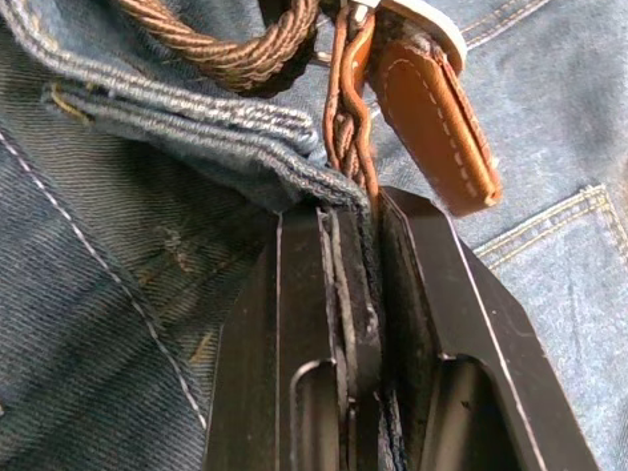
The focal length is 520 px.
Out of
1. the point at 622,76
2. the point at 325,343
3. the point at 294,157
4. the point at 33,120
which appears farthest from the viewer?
the point at 622,76

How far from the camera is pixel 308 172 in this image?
0.09 metres

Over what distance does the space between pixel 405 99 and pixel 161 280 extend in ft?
0.21

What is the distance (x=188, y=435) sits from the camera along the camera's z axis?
113 millimetres

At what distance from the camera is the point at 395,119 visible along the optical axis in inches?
3.80

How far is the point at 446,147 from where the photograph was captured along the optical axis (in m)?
0.09

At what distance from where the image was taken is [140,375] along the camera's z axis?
0.11m

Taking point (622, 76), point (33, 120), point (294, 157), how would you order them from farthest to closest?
point (622, 76) > point (33, 120) > point (294, 157)

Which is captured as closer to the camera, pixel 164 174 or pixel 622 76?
pixel 164 174

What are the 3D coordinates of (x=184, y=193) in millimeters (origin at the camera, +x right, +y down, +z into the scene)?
(-31, -10, 126)

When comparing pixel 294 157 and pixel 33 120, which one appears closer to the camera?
pixel 294 157

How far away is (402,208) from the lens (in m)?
0.08

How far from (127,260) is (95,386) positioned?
2.7cm

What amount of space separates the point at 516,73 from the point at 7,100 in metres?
0.18

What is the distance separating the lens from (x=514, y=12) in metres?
0.21

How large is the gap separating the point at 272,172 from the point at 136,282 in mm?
45

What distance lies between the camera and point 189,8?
153 mm

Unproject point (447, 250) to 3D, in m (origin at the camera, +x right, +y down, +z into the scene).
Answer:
(0.019, 0.002, 0.073)

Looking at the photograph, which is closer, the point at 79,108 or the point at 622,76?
the point at 79,108

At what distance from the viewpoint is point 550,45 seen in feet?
0.70

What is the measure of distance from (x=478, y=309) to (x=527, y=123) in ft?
0.53

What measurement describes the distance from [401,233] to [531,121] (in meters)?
0.15

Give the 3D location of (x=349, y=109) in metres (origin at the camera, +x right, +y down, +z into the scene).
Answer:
(0.006, -0.023, 0.094)
